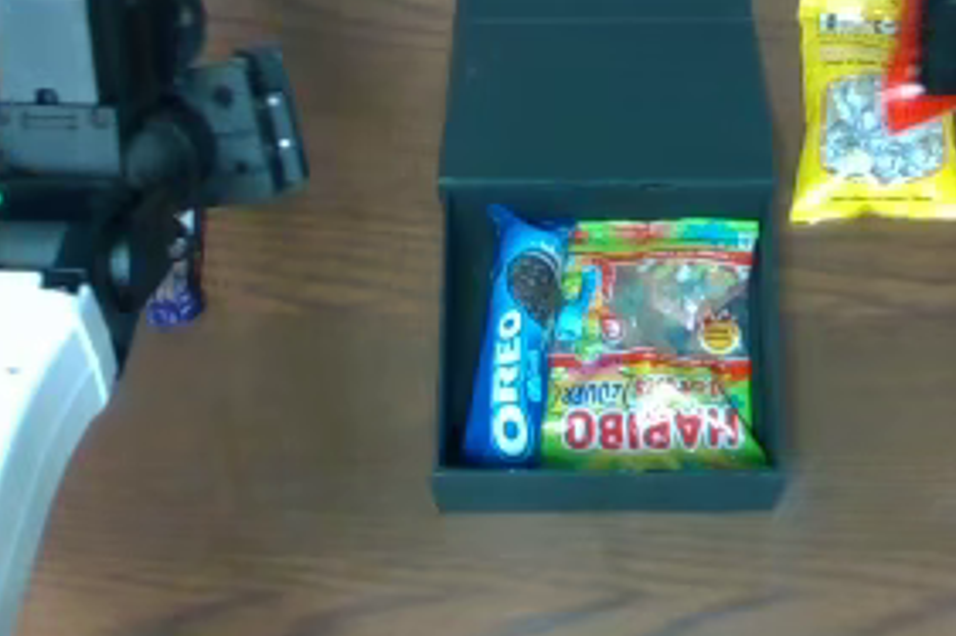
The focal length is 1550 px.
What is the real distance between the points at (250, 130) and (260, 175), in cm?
2.1
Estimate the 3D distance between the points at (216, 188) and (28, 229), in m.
0.184
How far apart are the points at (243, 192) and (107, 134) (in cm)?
13.8
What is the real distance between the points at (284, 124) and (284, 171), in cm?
2.3
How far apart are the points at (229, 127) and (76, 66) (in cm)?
13.7
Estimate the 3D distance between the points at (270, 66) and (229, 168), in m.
0.052
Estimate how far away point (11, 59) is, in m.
0.579
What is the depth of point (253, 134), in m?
0.715
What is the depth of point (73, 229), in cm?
54.9
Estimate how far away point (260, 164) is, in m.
0.721
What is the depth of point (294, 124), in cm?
73.5
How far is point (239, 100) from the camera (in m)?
0.709
